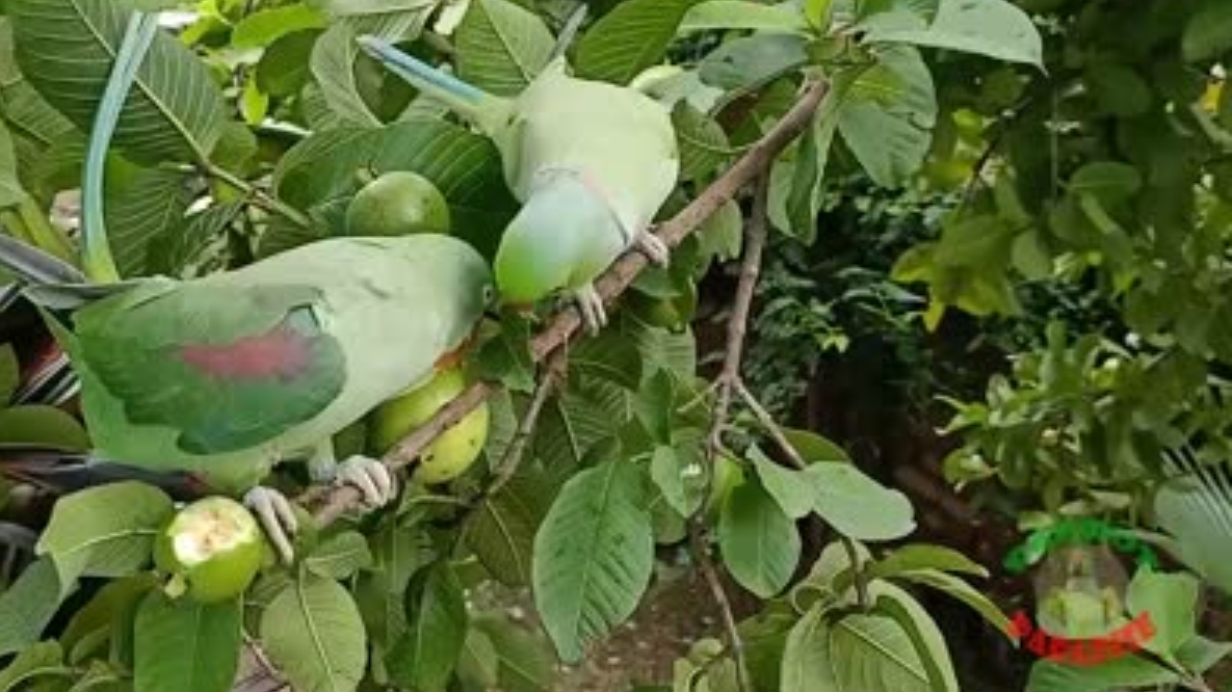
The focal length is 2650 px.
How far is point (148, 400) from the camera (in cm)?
122.9
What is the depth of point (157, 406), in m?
1.226
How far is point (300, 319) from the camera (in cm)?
122.5
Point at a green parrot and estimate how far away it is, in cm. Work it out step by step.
Position in the image: (272, 360)
Edges: (85, 419), (491, 294)
Size in the image = sqrt((491 - 85)**2 + (419 - 294)**2) = 425 px
Actual size ~ 19.7 cm
Distance from the camera = focal length * actual size / size in the image = 2650 * 19.7 / 425 = 122.8 cm
